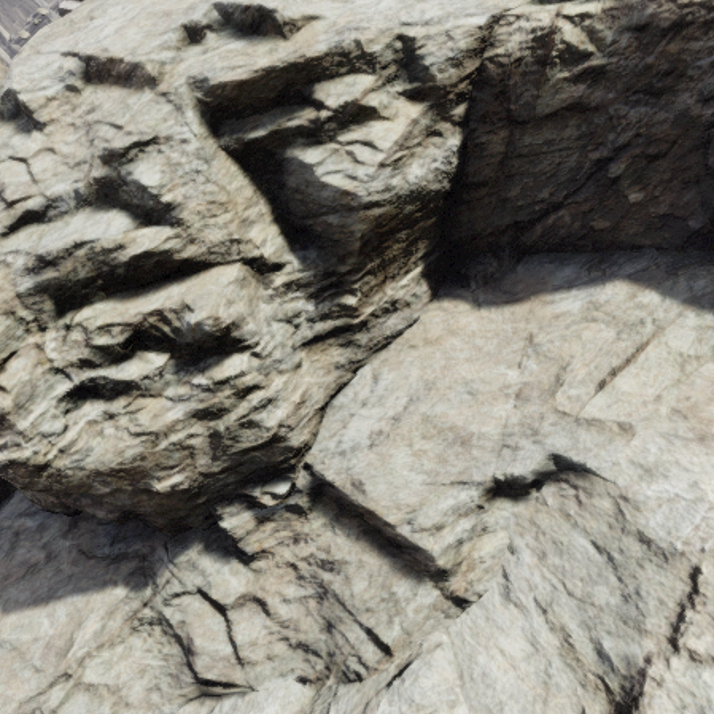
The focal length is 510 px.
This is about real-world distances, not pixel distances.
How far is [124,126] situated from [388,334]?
2813 mm

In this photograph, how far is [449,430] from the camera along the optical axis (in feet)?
14.7

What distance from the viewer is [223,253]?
410 cm

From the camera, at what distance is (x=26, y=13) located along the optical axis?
24.2m

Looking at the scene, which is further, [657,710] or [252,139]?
[252,139]

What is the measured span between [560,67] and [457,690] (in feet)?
15.8

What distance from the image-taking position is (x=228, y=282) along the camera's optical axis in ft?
13.3

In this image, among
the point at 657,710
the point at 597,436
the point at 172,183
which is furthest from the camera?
the point at 597,436

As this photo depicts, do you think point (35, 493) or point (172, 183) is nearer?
point (172, 183)

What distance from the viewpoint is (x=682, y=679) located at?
3028 mm

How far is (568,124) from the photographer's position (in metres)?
4.37

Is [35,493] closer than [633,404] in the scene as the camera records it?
No

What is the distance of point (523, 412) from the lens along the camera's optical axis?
4409mm

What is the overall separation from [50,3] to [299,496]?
98.1ft

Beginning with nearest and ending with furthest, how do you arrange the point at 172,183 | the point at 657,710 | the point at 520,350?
the point at 657,710 → the point at 172,183 → the point at 520,350

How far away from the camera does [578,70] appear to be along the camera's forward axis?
4.10 m

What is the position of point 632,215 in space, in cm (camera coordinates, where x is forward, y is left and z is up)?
(482, -253, 129)

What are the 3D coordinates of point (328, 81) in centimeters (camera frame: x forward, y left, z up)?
(394, 22, 209)

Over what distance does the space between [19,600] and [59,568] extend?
0.51 m

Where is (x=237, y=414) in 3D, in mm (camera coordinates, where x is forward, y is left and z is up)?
(4225, 1004, -487)

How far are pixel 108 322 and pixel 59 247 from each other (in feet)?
2.13

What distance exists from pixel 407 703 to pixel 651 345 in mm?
3508

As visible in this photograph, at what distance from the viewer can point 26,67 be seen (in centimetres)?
423
